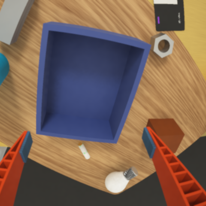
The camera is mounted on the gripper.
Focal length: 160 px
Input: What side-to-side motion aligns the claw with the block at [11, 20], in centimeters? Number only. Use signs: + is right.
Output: -9.5
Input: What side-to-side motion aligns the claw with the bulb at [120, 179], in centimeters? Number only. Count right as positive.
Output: 7.6
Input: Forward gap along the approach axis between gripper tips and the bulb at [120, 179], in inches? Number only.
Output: 3.9
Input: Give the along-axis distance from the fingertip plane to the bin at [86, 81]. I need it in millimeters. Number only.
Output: 127
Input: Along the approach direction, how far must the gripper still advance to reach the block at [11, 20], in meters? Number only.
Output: 0.099
